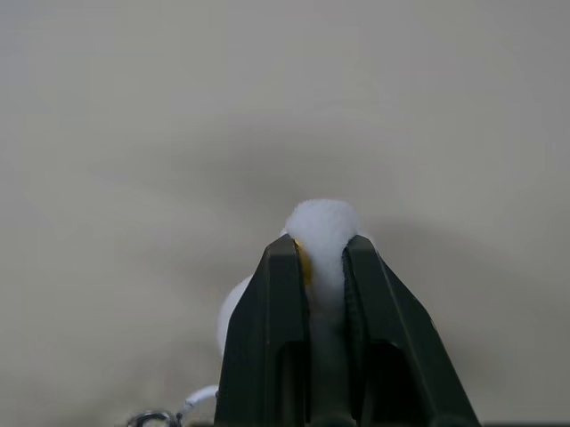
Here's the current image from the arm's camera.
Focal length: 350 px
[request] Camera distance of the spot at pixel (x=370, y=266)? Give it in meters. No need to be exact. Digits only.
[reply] 0.07
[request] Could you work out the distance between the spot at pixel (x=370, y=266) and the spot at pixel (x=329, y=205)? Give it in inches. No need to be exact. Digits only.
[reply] 1
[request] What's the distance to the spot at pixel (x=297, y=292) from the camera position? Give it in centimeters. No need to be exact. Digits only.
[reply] 7
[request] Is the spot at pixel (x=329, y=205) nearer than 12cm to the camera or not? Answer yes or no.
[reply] Yes
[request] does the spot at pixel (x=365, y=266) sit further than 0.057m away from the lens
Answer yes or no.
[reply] Yes
